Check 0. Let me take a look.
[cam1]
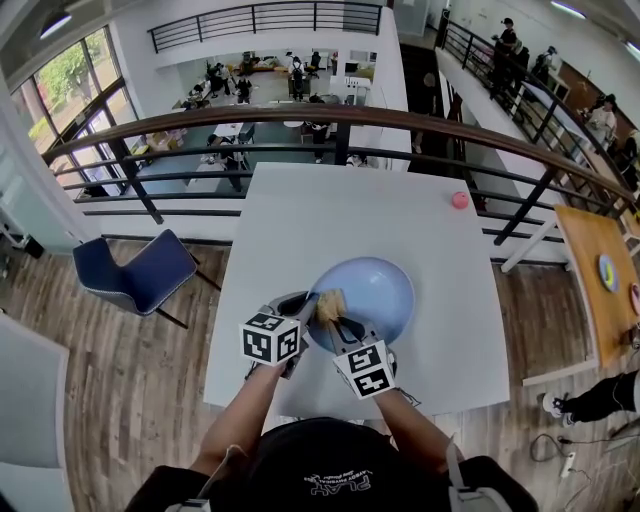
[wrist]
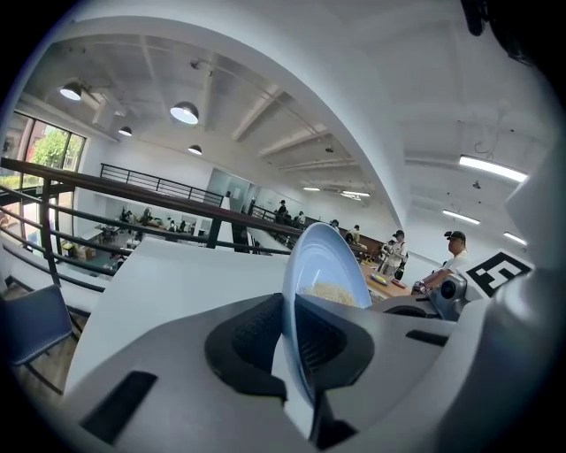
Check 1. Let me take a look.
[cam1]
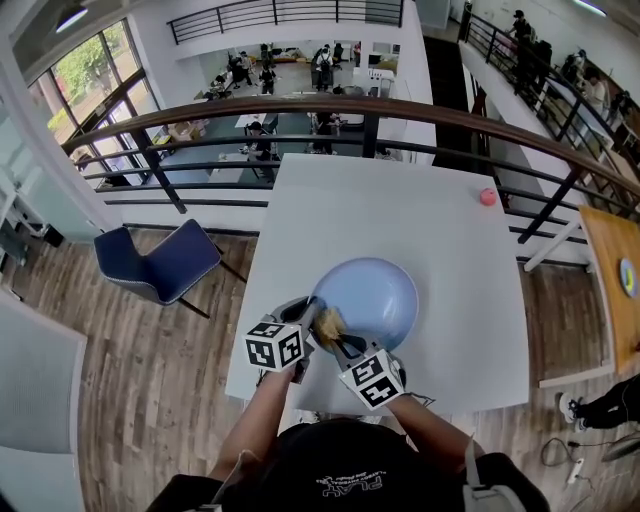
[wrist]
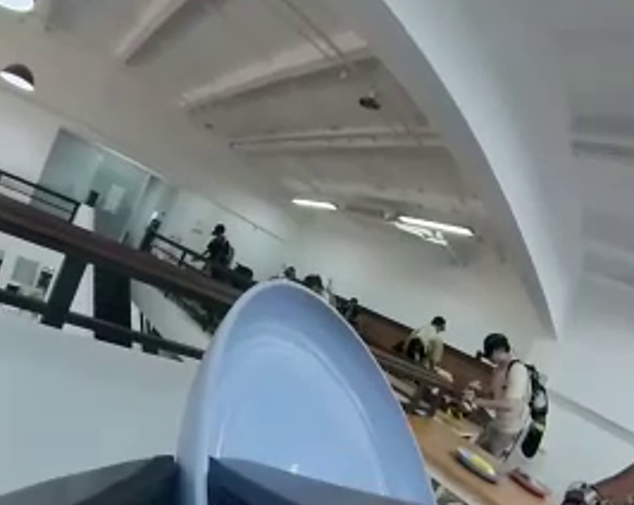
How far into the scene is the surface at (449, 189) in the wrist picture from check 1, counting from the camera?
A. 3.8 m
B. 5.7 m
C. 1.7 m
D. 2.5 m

B

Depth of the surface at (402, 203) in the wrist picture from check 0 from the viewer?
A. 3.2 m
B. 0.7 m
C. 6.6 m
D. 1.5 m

A

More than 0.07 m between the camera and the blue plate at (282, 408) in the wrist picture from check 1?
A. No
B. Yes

B

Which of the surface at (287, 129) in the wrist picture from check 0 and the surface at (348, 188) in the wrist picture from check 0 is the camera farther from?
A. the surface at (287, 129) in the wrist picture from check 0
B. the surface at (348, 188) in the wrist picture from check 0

B

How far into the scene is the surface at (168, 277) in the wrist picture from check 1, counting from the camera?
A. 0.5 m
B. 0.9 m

B

